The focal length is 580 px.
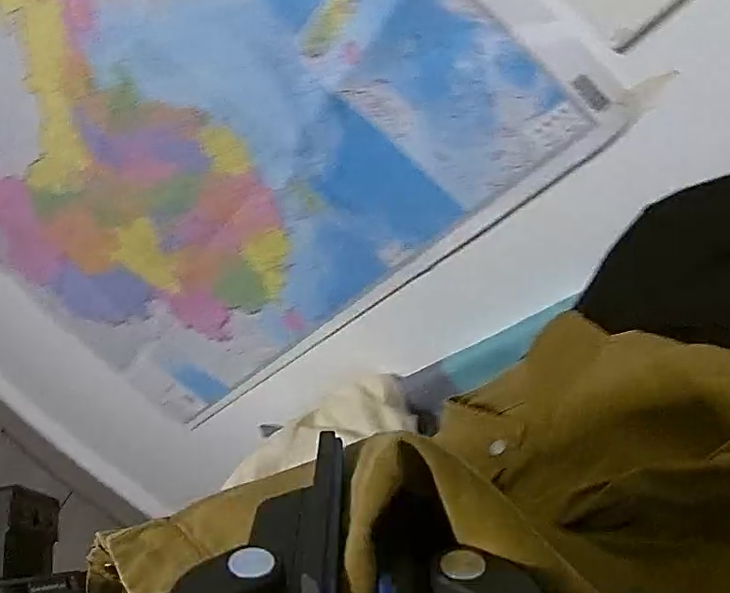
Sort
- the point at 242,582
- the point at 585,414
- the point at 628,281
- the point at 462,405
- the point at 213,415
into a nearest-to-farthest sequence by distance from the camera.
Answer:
1. the point at 242,582
2. the point at 585,414
3. the point at 628,281
4. the point at 462,405
5. the point at 213,415

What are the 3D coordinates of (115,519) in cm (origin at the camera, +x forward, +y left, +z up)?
(160.4, 78.5, -70.1)

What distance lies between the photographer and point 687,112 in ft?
1.05

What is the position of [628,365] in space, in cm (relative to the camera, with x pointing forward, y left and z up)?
(28.6, -14.1, -3.6)

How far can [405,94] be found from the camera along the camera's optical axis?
405 millimetres

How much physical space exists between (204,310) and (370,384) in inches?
9.61

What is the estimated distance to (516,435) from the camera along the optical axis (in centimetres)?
36.6

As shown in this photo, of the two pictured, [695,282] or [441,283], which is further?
[441,283]

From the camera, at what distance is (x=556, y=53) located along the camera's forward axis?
1.104 feet

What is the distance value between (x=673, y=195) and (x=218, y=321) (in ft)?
1.85

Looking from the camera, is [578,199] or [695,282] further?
[578,199]

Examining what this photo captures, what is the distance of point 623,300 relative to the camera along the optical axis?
0.38 metres

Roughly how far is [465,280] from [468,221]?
0.215ft

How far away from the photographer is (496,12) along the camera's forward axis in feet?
1.10

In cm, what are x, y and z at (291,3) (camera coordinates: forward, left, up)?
(38.7, 5.3, 21.7)

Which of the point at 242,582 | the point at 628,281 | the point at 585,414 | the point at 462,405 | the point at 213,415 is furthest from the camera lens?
the point at 213,415

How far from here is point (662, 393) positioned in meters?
0.26

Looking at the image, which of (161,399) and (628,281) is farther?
(161,399)

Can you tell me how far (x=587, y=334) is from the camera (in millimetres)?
367

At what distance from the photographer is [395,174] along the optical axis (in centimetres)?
46.0

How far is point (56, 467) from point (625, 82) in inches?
70.40

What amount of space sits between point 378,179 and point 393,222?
4.4cm

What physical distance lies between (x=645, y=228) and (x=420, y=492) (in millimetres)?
346
